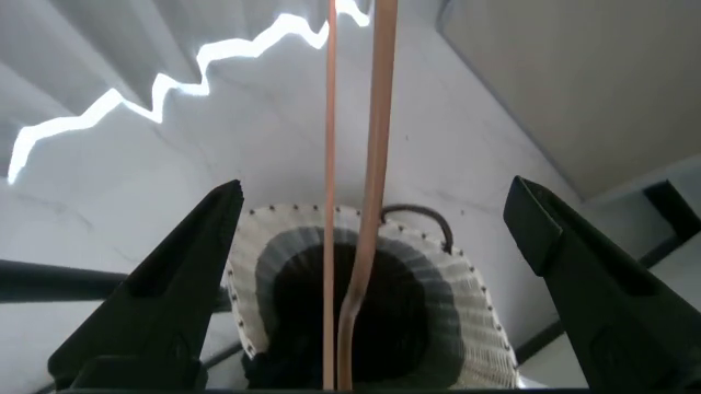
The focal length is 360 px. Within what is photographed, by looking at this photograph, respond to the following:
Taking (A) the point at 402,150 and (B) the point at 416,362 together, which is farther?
(A) the point at 402,150

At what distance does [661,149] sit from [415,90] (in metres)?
0.662

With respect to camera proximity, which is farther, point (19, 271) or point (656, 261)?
point (656, 261)

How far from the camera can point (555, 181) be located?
111.3cm

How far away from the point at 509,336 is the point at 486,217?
0.339 meters

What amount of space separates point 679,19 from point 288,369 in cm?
99.7

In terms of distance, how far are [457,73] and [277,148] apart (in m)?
0.650

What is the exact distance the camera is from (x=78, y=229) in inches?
37.38

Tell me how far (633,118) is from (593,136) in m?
0.113

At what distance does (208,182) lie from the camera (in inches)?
40.05

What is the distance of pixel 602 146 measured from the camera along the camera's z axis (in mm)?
967

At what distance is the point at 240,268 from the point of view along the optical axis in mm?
590

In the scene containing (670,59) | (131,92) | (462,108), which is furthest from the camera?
(462,108)

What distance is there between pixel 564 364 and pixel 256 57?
119.2 cm

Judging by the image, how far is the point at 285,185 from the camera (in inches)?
40.88

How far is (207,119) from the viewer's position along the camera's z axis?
106.4cm

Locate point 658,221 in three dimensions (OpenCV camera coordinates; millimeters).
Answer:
(976, 76, 1100)

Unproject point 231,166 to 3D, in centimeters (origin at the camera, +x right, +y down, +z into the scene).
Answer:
(-34.1, -9.0, 103.8)

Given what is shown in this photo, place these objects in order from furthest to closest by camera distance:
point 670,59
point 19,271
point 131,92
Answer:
point 131,92 > point 670,59 > point 19,271

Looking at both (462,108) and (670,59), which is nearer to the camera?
(670,59)

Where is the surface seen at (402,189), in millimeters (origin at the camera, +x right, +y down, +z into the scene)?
(163, -23, 1063)

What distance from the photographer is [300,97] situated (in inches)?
43.79

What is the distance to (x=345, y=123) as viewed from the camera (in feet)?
3.608
